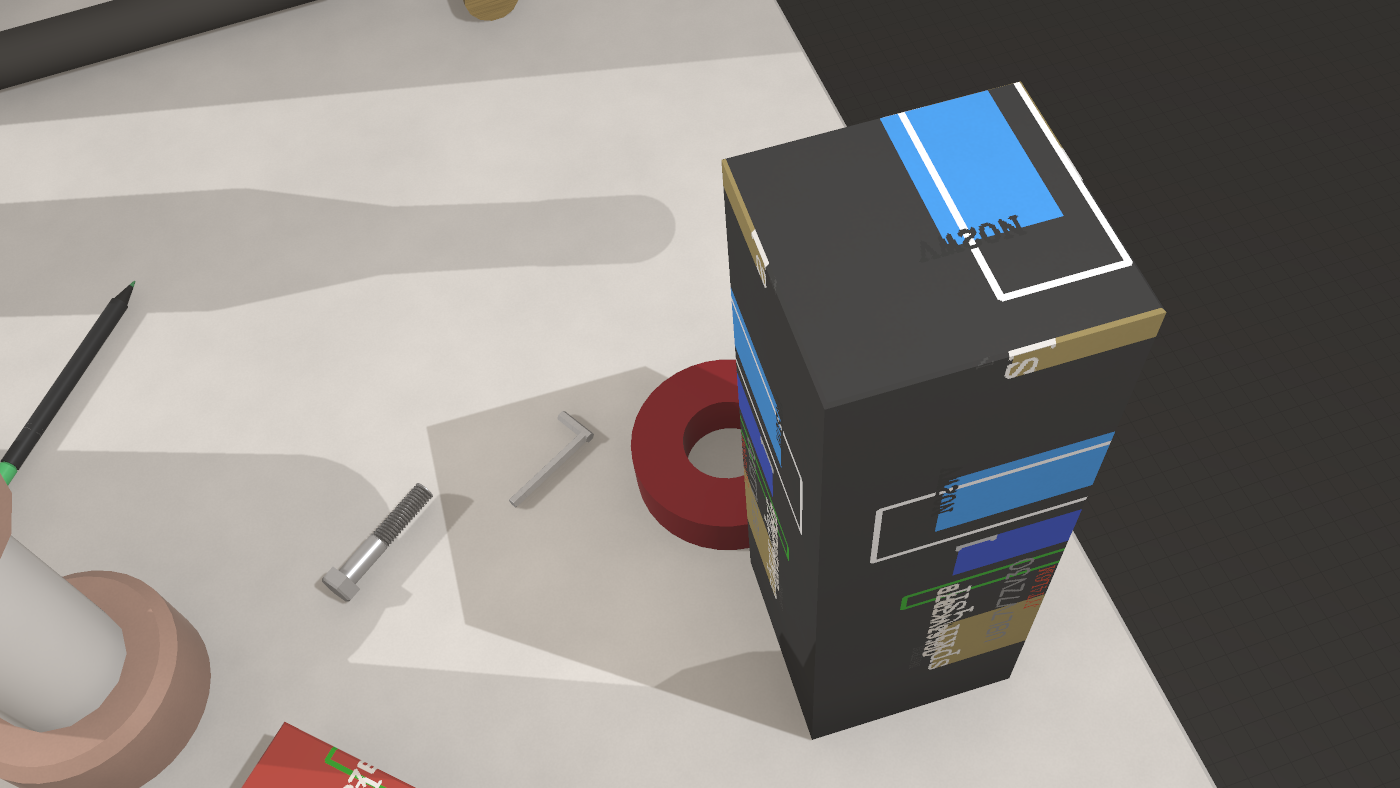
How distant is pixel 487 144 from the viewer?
0.554 m

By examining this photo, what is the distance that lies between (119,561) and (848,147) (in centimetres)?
33.1

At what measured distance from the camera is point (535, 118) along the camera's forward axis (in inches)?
22.09

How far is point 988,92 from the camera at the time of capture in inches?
10.51

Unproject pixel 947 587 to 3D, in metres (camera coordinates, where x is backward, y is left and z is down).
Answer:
(-0.320, -0.065, 0.051)

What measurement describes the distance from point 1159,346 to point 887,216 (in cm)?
108.8

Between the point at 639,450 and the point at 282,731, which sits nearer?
the point at 282,731

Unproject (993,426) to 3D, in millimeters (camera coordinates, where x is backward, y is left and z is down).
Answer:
(-252, -60, 7)

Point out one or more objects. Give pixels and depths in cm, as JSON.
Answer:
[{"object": "pen", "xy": [64, 385], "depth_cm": 48.9}]

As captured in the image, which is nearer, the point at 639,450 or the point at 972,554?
the point at 972,554

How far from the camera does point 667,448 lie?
1.445 ft

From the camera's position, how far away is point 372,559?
1.433 feet

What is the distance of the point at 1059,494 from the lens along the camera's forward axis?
29.1 centimetres

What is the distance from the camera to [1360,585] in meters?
1.099

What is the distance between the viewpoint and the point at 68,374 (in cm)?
49.1

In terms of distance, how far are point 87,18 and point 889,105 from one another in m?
1.030

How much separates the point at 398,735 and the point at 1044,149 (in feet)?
0.931

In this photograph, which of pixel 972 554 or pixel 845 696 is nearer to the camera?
pixel 972 554
